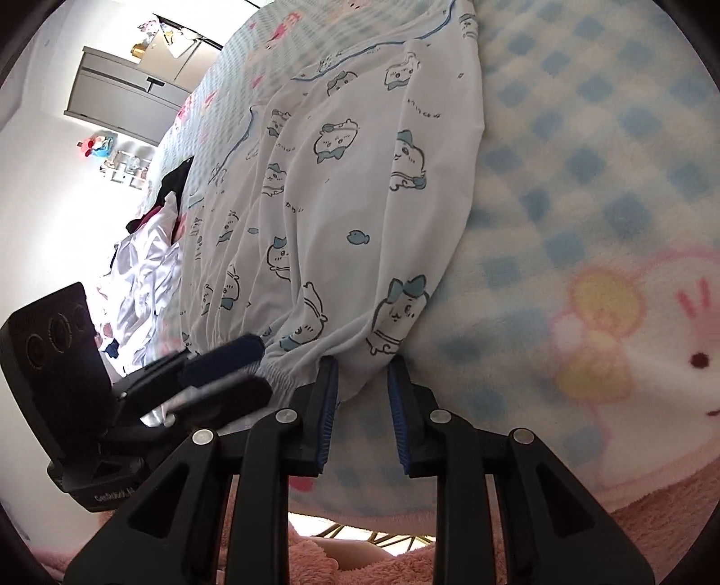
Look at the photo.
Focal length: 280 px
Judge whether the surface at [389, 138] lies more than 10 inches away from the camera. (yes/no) no
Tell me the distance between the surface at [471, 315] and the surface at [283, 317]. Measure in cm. Straight line: 10.9 centimetres.
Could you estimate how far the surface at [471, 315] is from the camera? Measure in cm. Roughly 10.2 centimetres from the viewpoint.
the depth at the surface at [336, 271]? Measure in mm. Maybe 134 millimetres.
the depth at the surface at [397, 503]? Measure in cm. The camera is 11.0 centimetres from the surface at [397, 503].
